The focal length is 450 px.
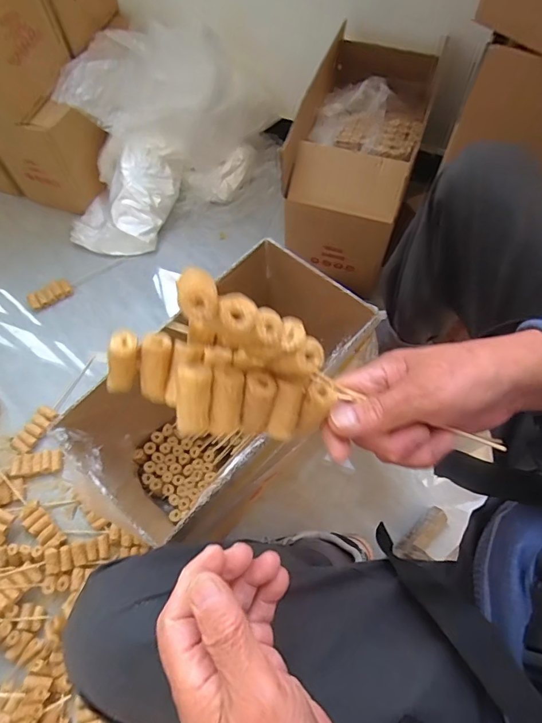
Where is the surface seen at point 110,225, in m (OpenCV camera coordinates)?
(-0.347, -0.295, 0.966)

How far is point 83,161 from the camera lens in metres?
0.913

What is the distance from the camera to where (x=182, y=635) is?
238 mm

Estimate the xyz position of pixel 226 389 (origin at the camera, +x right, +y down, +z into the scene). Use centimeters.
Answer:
(-2.6, 1.6, 25.8)

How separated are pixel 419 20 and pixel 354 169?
42.9 centimetres

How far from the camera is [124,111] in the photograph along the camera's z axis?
89.4 centimetres

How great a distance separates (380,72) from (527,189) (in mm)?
638

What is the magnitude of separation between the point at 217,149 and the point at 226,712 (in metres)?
1.026

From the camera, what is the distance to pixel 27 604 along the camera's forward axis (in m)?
0.706

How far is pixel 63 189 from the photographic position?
0.966m

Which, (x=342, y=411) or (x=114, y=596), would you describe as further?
(x=114, y=596)

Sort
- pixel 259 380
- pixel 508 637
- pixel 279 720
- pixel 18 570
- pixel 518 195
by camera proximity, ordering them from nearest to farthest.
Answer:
pixel 279 720 < pixel 259 380 < pixel 508 637 < pixel 518 195 < pixel 18 570

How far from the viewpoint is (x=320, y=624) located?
0.352 meters

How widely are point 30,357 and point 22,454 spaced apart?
0.199 meters

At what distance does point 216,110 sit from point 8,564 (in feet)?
3.049

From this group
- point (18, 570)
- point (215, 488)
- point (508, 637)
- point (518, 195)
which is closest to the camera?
point (508, 637)

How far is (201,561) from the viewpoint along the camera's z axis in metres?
0.260

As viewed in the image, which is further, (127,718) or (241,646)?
(127,718)

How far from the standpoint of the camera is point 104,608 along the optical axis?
33.3 centimetres

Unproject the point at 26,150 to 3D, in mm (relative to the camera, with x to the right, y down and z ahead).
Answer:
(-501, -432, 911)

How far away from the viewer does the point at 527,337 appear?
29.1 cm

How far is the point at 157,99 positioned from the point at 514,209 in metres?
0.742
